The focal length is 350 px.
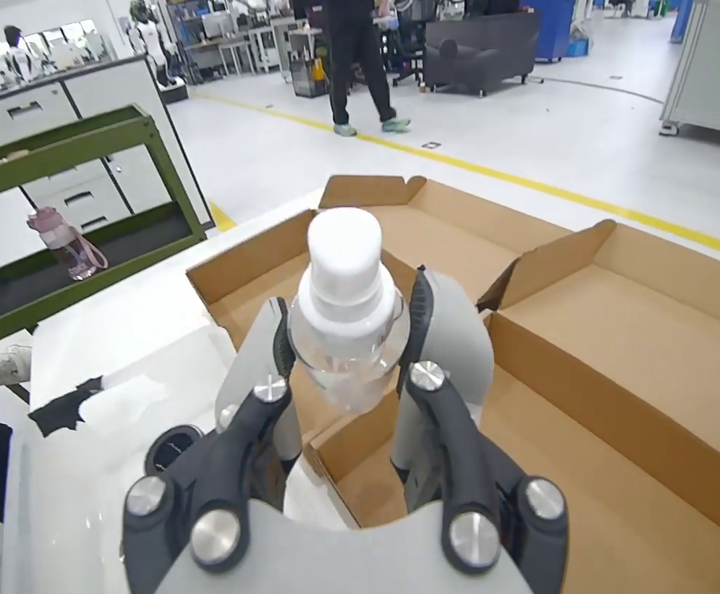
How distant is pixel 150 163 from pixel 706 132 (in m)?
3.219

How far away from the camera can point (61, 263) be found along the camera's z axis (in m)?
0.963

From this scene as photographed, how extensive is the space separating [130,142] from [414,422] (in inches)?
38.08

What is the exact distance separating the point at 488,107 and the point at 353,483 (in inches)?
125.37

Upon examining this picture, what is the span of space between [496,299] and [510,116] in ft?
9.210

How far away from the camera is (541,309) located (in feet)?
1.092

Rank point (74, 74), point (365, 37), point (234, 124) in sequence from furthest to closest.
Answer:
1. point (234, 124)
2. point (365, 37)
3. point (74, 74)

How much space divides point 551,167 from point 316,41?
3232 millimetres

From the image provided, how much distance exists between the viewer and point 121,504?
12.51 inches

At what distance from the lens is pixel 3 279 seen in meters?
1.019

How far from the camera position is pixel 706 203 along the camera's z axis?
1.427 metres

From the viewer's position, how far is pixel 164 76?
4799mm

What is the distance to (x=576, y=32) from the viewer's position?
137.86 inches

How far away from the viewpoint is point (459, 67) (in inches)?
118.94

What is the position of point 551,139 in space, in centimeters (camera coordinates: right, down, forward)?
(121.8, -101.1, 213.6)

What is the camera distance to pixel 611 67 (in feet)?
10.405

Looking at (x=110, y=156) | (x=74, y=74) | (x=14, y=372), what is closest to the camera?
(x=14, y=372)

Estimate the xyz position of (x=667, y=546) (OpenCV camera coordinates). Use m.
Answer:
(0.223, 0.182, 0.226)

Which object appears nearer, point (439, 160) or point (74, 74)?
point (74, 74)

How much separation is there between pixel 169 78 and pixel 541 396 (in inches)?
246.80

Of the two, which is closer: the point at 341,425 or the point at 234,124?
the point at 341,425

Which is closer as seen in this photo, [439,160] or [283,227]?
[283,227]

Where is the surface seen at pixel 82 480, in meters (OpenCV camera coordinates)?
(-0.280, 0.184, 0.333)
